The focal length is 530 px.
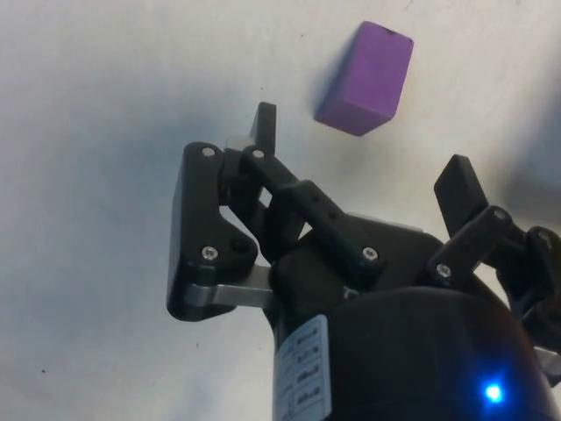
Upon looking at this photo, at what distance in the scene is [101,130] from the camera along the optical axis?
11.84 inches

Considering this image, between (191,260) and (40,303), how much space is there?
295 mm

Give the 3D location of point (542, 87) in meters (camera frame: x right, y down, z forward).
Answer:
(0.138, -0.070, 0.285)

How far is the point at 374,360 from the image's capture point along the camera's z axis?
4.16 inches

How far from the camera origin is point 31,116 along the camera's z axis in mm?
296

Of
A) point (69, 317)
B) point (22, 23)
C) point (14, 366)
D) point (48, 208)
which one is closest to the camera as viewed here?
point (22, 23)

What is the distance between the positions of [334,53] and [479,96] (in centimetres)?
8.3

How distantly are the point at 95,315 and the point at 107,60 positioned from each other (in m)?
0.199

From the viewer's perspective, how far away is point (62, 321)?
399 mm

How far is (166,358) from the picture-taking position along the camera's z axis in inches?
16.77

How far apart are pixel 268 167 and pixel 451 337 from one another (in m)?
0.085

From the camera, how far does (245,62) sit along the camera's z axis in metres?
0.276

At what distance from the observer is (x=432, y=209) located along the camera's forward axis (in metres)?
0.335

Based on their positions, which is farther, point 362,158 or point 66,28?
point 362,158

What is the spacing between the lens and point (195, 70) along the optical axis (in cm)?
27.9

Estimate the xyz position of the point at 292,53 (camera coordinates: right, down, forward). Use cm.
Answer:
(0.5, -8.5, 27.3)

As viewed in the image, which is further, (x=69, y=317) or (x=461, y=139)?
(x=69, y=317)

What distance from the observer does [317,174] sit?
31.9cm

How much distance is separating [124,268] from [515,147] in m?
0.260

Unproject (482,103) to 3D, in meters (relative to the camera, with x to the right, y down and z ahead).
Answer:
(0.108, -0.063, 0.291)

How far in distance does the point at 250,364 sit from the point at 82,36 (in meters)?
0.274

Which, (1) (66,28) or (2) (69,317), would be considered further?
(2) (69,317)

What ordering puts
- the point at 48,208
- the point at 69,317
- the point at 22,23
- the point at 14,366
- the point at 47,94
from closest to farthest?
the point at 22,23
the point at 47,94
the point at 48,208
the point at 69,317
the point at 14,366
